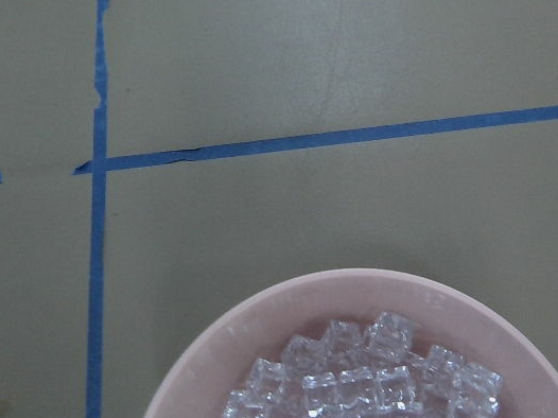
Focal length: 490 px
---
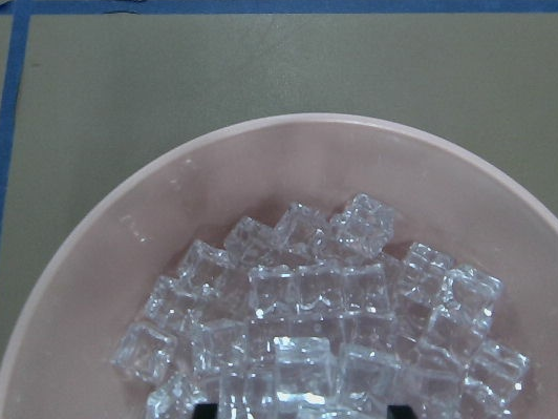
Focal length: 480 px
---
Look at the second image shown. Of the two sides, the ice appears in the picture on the left.
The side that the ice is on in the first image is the right.
